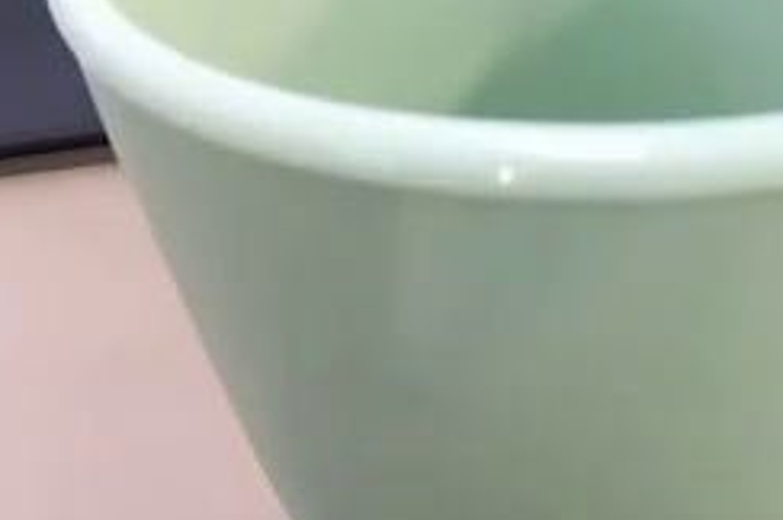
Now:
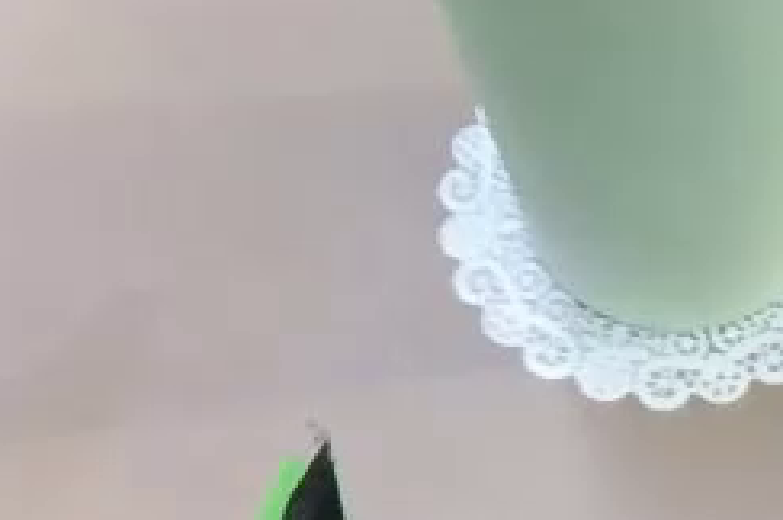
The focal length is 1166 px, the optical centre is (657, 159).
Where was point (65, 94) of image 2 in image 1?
out of view
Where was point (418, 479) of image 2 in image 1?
out of view
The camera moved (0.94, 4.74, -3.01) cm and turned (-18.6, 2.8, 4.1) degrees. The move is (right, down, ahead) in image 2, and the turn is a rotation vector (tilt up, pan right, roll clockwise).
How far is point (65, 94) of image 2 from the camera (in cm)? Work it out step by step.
Same point in image 1: out of view, so can't triangulate
Estimated depth ~ 27.5 cm
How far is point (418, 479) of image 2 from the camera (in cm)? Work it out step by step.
Same point in image 1: out of view, so can't triangulate
Estimated depth ~ 21.7 cm
